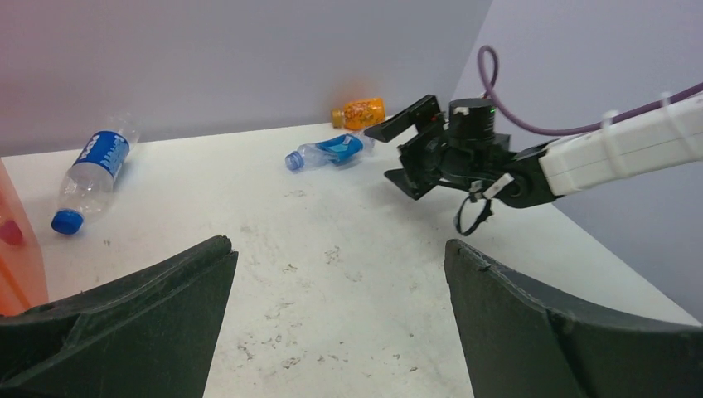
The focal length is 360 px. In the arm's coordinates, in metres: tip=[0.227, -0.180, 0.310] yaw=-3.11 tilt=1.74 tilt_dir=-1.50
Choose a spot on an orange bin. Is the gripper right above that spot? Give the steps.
Orange bin: at (22, 279)
Where the gripper would land: below the image
Offset right in the image: about -0.250 m
Offset up in the image: about 0.090 m
Image right, in the arm's axes = (cos(yaw), sin(yaw)) = (cos(-3.11), sin(-3.11)) = (-1.000, -0.032)
Image up, in the arm's axes = (-sin(yaw), cos(yaw)) = (0.032, -1.000)
Move = offset right * image right + offset up * image up = -0.250 * (-1.000, -0.032) + 0.090 * (0.032, -1.000) = (0.253, -0.082) m
Goal = tip + move = (0.227, -0.180) + (0.253, -0.082) = (0.480, -0.262) m
Length of the move = sqrt(0.253^2 + (-0.082)^2) = 0.266 m
Lined up (within 0.02 m)? 0.266 >= 0.02, so no
